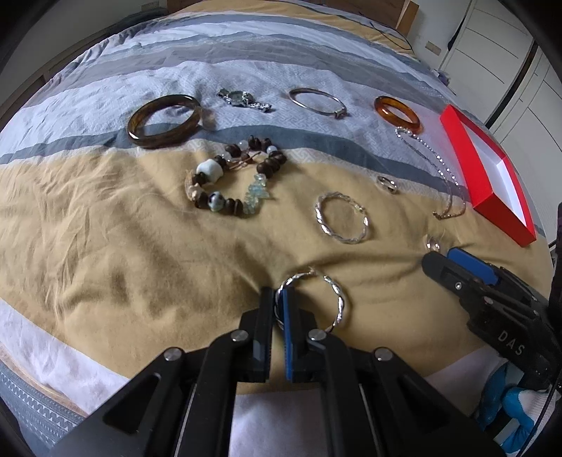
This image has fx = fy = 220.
[request] What distance is pixel x=448, y=219 from the camera at?
[reply] 16.3 cm
[request] Who is nearer to the camera, the bedspread located at x=105, y=246 or pixel x=167, y=150?
[reply] the bedspread located at x=105, y=246
[request] Does the camera see pixel x=378, y=190 from a shorter distance than pixel x=406, y=300? Write 1 for yes and 0 for no.
[reply] 0
